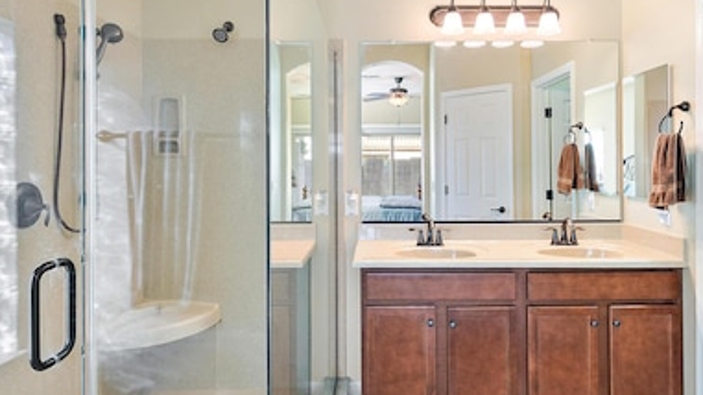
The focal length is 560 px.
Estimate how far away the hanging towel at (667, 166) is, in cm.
246.7
